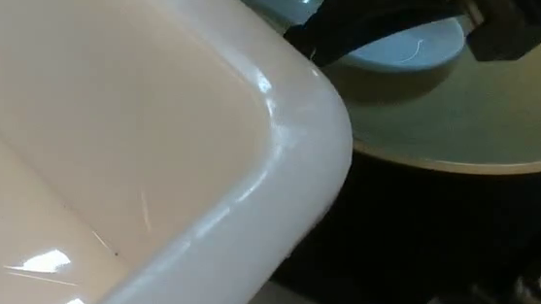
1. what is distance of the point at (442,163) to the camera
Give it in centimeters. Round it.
29 cm
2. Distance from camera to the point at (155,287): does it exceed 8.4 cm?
Yep
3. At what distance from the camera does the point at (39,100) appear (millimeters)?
310 mm
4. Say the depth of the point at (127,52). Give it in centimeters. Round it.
25 cm
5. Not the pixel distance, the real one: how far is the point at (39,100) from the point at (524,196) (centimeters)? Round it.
21 cm
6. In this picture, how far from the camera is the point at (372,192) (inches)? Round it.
15 in
